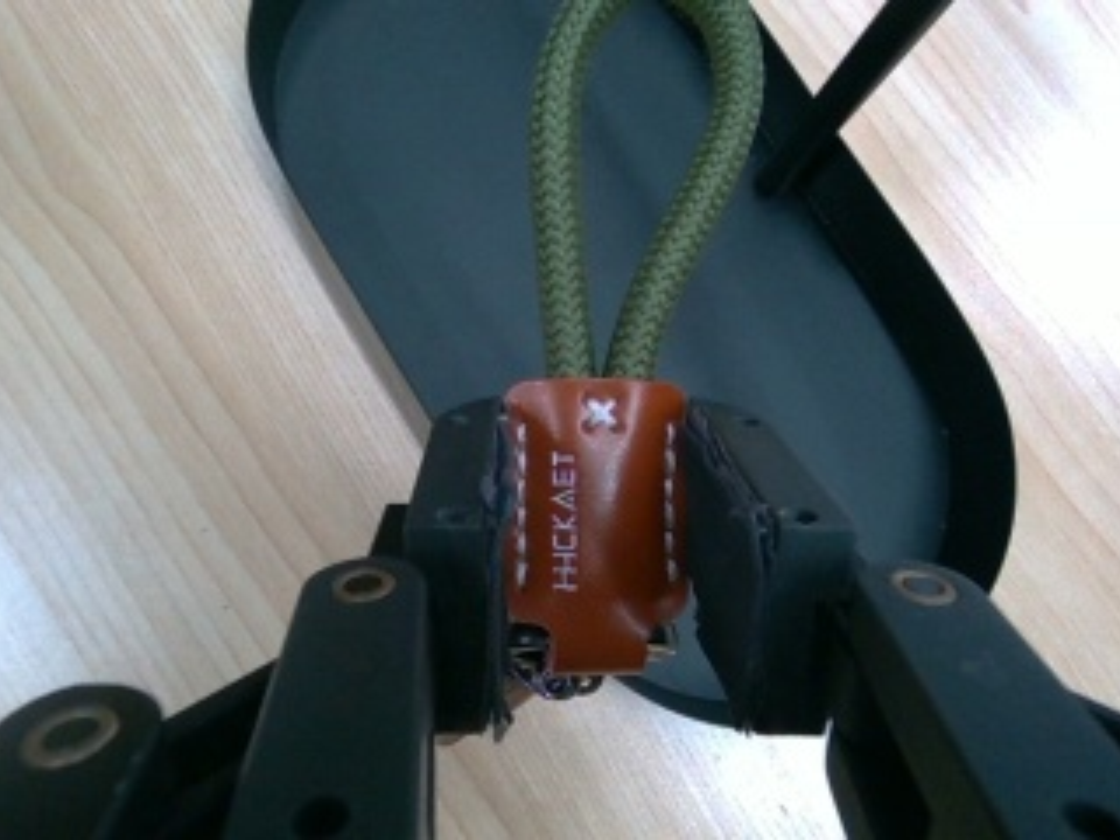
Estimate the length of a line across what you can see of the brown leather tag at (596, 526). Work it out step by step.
Physical span ≈ 3.6 cm
Edges: (596, 379), (596, 673)
Apparent span = 673 − 379 = 294 px
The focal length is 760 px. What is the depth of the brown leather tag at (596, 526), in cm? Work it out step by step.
Distance from the camera = focal length × physical span ÷ apparent span = 760 × 3.6 ÷ 294 = 9.3 cm
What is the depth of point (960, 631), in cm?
6.2
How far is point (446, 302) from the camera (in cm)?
24.8
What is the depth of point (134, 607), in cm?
22.7
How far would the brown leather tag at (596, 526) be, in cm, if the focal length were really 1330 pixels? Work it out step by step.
Distance from the camera = focal length × physical span ÷ apparent span = 1330 × 3.6 ÷ 294 = 16.3 cm
